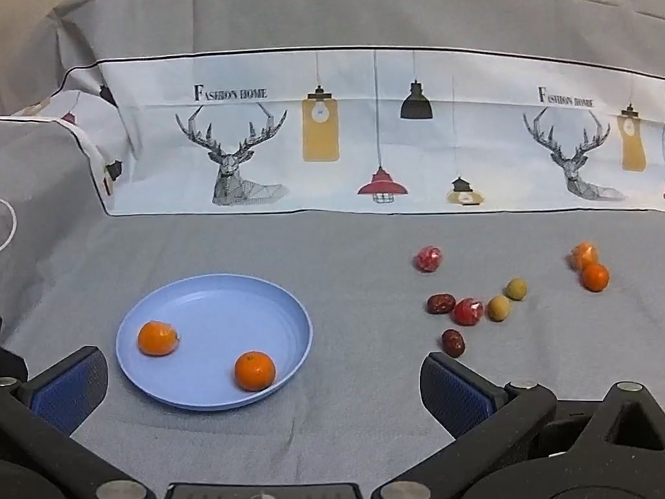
Prompt: To approach the blue plate at pixel (x=224, y=315), should a gripper at the image's centre head right or left in the picture?
Response: left

Prompt: Cropping away the half of the image without the blue plate at pixel (x=224, y=315), which half would be kept, left or right?
Response: left

